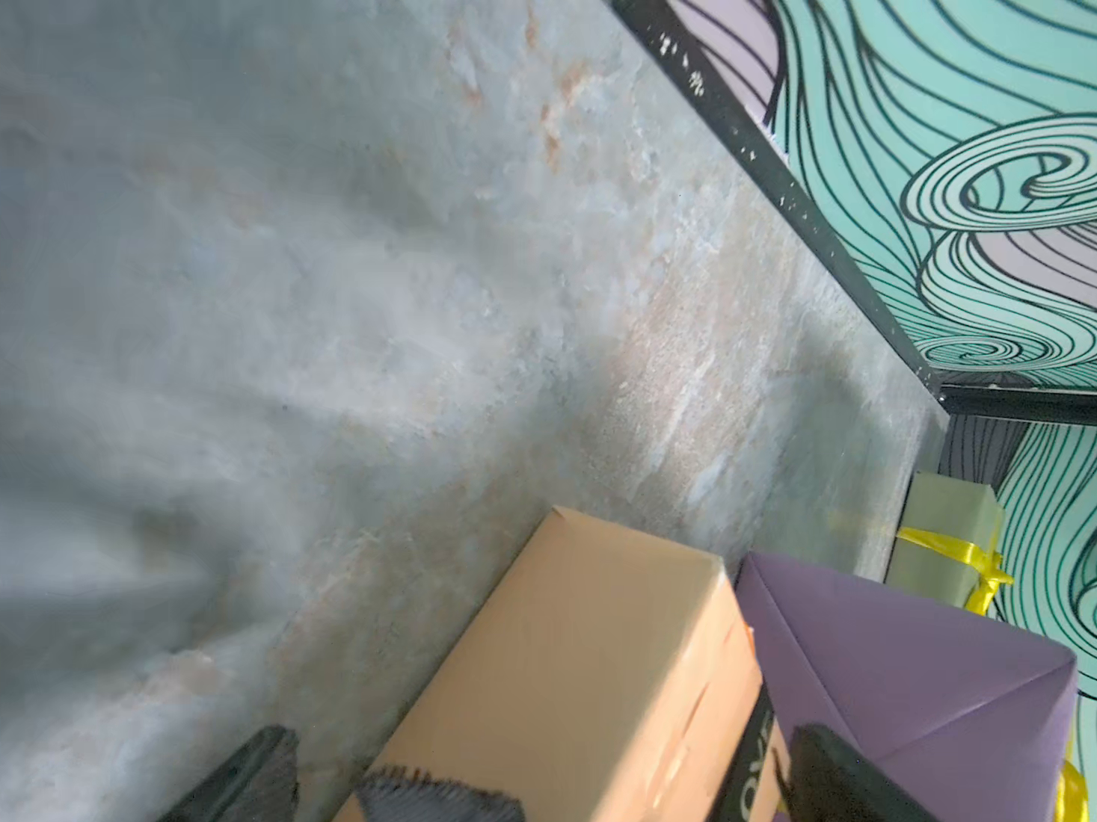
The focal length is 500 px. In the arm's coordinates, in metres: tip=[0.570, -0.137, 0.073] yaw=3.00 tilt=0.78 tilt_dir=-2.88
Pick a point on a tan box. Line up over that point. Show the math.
Tan box: pixel (583, 705)
Going straight down, the gripper lands at: (406, 631)
Gap right in the image ≈ 0.017 m
Gap up in the image ≈ -0.004 m
Image right, in the arm's axes = (cos(yaw), sin(yaw)) = (cos(3.00), sin(3.00)) = (-0.990, 0.141)
Image up, in the arm's axes = (-sin(yaw), cos(yaw)) = (-0.141, -0.990)
Move = gap right · image right + gap up · image up = 0.017 · (-0.990, 0.141) + (-0.004) · (-0.141, -0.990) = (-0.016, 0.006) m
New position = tip + move = (0.570, -0.137) + (-0.016, 0.006) = (0.554, -0.131) m
Distance to move = √((-0.016)² + 0.006²) = 0.017 m
Lined up to begin with (within 0.02 m)? 0.017 < 0.02, so yes
